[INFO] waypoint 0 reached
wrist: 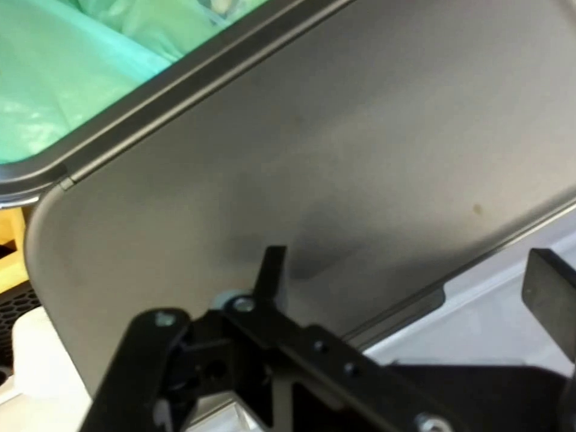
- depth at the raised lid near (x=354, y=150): 6.7 inches
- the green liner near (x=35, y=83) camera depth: 7.9 inches
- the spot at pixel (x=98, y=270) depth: 7.4 inches
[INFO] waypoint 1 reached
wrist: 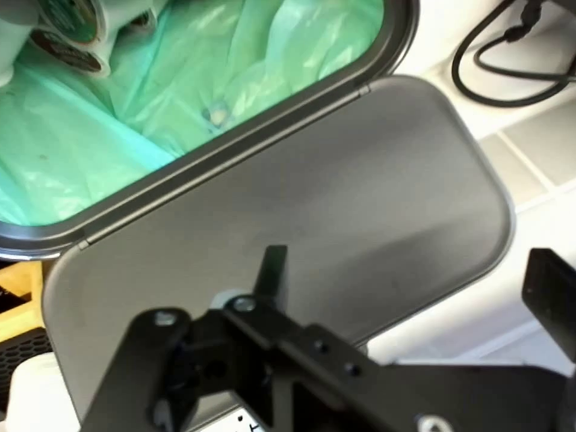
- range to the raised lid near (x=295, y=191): 9.0 inches
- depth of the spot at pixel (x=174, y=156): 10.3 inches
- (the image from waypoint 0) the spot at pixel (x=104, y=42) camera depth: 8.0 inches
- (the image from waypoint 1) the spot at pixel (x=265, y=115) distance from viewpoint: 9.6 inches
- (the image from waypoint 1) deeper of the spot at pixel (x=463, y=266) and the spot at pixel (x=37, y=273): The spot at pixel (x=37, y=273)
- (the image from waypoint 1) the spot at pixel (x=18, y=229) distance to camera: 9.7 inches
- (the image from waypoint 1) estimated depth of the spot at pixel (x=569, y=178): 16.7 inches
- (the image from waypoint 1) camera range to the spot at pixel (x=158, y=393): 3.4 inches
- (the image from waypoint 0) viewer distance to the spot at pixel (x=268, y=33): 7.2 inches
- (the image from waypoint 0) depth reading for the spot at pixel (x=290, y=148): 6.9 inches
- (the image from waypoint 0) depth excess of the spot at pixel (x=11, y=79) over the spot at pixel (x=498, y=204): 1.8 inches
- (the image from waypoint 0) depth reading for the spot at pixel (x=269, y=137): 7.0 inches
